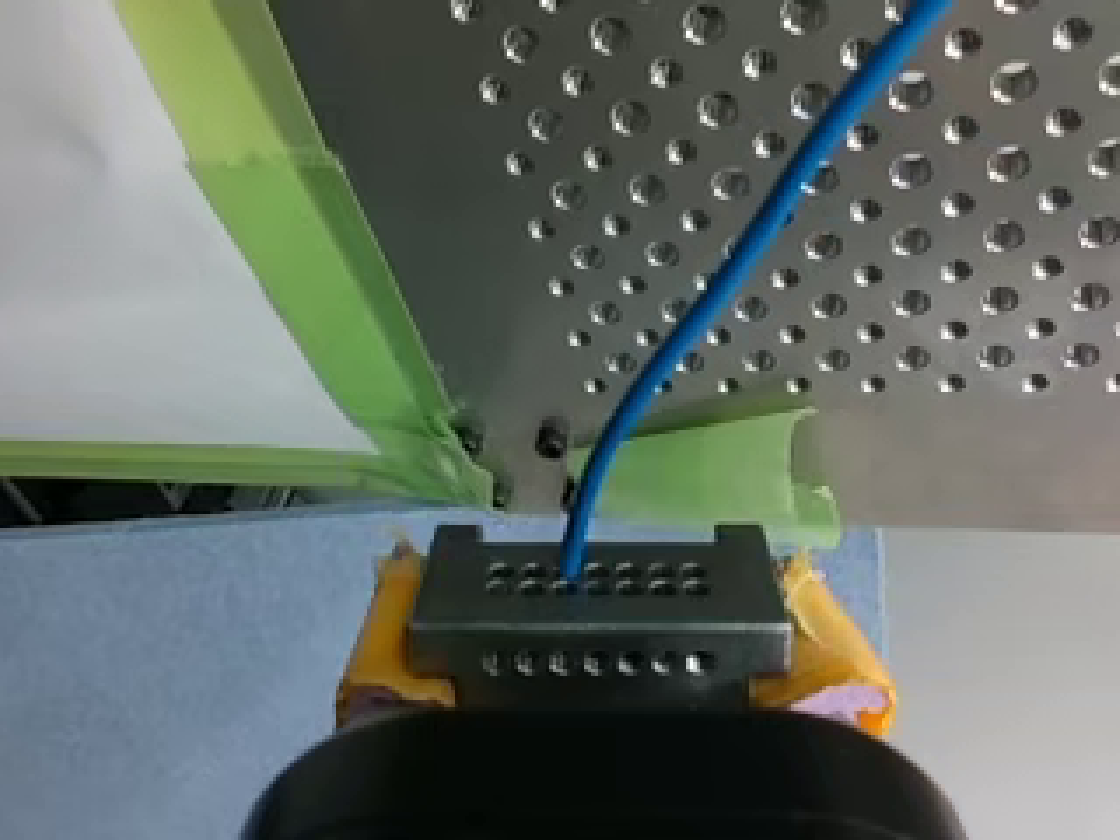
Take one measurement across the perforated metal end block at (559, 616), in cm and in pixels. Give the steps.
Actual size ≈ 4.0 cm
Opposite edges: (414, 616), (785, 616)
Size in pixels = 785 − 414 = 371 px
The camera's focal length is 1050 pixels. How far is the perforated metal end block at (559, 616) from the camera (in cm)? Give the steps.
Distance from the camera = focal length × actual size ÷ size in pixels = 1050 × 4.0 ÷ 371 = 11.3 cm
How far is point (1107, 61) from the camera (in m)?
0.21
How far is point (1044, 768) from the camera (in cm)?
62.2
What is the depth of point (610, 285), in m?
0.28
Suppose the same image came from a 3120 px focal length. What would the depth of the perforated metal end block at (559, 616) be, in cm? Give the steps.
Distance from the camera = focal length × actual size ÷ size in pixels = 3120 × 4.0 ÷ 371 = 33.6 cm
